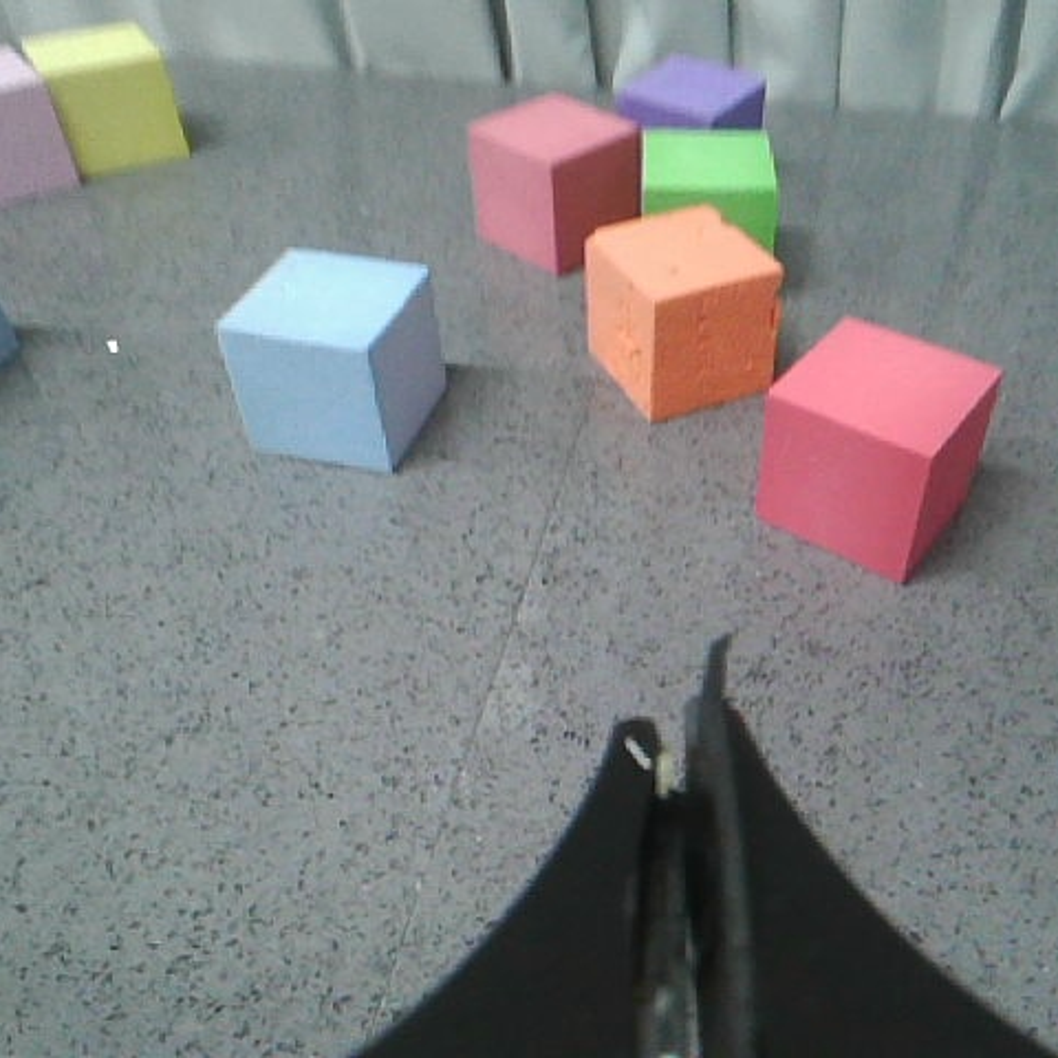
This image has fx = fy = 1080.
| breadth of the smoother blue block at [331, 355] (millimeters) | 92 |
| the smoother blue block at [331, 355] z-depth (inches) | 15.5 |
